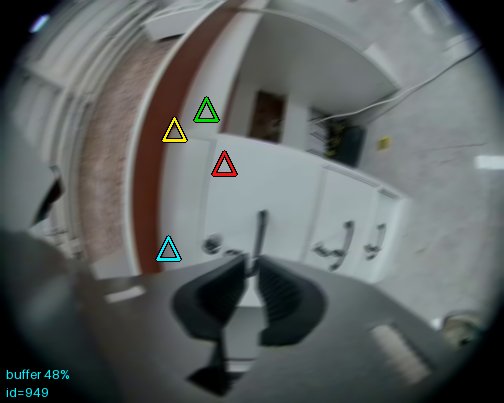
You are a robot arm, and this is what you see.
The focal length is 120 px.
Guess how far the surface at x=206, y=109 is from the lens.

about 16.4 centimetres

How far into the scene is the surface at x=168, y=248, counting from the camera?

about 16.2 centimetres

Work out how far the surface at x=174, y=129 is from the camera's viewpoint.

about 15.5 centimetres

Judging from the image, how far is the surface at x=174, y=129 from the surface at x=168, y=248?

about 19.3 centimetres

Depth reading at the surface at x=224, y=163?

about 17.1 centimetres

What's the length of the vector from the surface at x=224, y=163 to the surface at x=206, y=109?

about 10.2 centimetres

